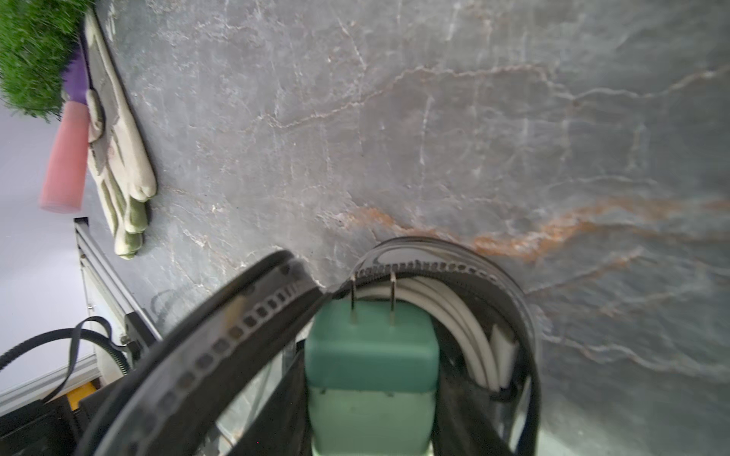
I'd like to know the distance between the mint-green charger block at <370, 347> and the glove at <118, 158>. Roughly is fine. Around 30 cm.
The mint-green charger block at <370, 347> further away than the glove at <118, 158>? No.
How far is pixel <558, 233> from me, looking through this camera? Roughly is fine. Around 8 cm.
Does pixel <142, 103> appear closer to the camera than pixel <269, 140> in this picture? No.
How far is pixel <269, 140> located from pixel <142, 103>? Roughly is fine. Around 16 cm.
